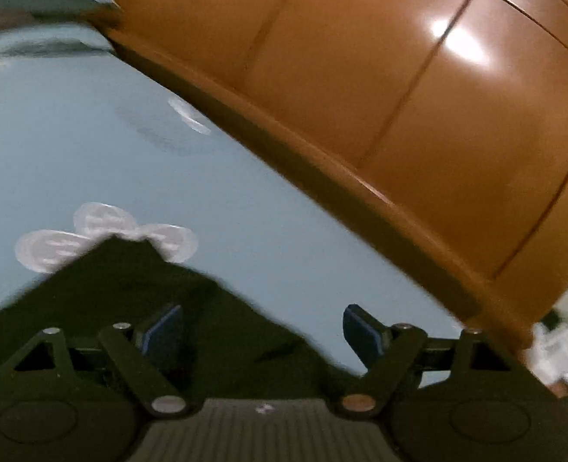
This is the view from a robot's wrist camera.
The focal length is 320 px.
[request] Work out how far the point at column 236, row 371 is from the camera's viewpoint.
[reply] 17 cm.
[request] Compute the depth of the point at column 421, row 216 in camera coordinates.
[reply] 41 cm.
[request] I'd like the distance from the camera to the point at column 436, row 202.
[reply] 40 cm.
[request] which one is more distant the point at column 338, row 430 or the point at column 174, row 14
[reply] The point at column 174, row 14.
